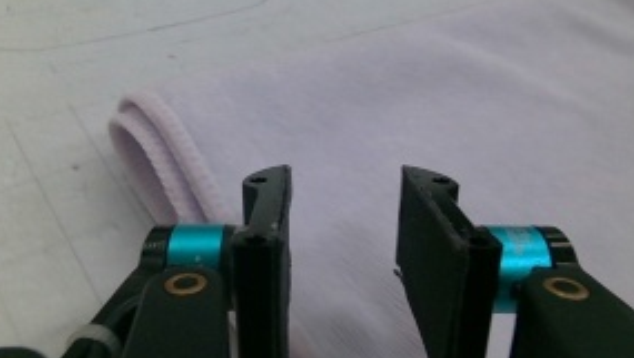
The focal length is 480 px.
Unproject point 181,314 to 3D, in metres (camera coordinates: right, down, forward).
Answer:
(-0.018, 0.018, 0.062)

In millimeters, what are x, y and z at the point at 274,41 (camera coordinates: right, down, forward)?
(-19, -62, 218)

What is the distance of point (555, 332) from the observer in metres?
0.062

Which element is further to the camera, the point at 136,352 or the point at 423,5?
the point at 423,5

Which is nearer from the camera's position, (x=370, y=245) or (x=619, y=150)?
(x=370, y=245)

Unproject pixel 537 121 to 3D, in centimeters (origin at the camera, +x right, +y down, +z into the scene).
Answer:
(10.3, -2.7, 22.9)

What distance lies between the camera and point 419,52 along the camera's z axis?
0.748 ft

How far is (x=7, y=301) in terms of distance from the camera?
0.385 feet

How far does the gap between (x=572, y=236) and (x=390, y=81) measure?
0.314 ft

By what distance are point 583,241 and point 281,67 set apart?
0.446 ft

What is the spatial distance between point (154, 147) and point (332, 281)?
6.2 centimetres

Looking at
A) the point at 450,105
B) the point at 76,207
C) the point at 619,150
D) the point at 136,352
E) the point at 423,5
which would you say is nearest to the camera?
the point at 136,352

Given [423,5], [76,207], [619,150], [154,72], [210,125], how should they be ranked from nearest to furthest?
[76,207]
[210,125]
[154,72]
[619,150]
[423,5]

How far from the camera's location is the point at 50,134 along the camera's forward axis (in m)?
0.152

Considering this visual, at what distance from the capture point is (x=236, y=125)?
0.166m

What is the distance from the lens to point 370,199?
0.168 metres

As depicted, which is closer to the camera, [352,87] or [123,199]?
[123,199]

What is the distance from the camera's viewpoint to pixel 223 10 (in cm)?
22.3

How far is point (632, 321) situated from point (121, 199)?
0.129 meters

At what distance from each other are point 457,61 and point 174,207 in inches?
6.42

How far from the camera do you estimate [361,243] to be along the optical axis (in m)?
0.150

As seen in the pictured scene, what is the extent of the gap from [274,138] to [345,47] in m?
0.067

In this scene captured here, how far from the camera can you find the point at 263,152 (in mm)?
164
